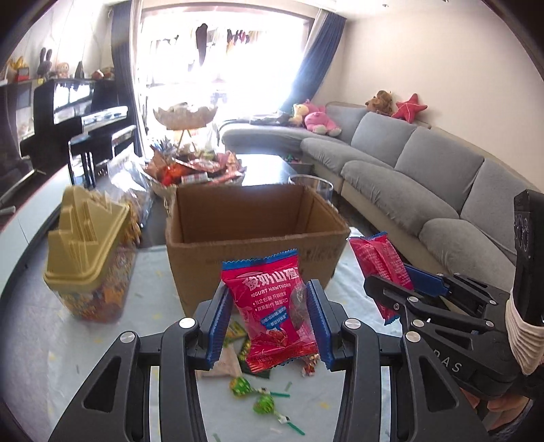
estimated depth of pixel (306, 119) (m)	2.2
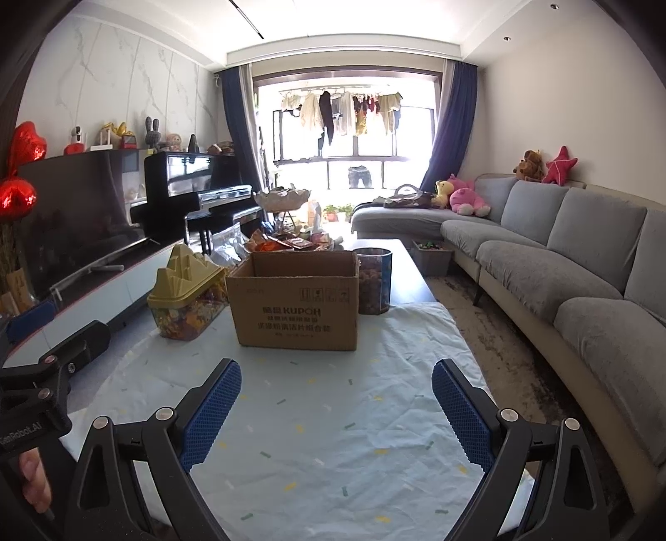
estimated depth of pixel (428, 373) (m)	0.4
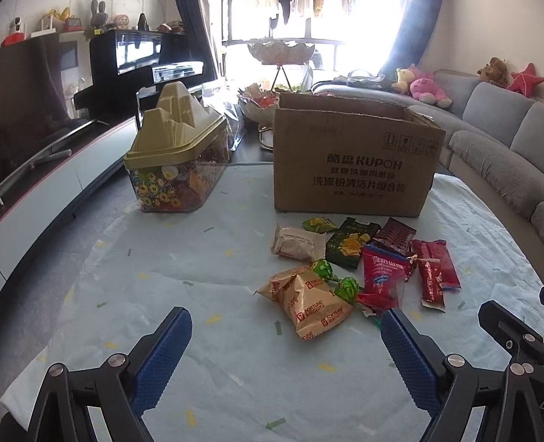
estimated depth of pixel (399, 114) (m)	0.4
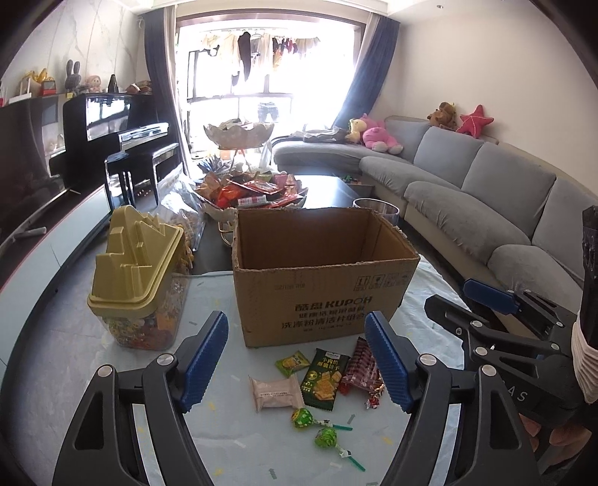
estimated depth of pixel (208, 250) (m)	0.5
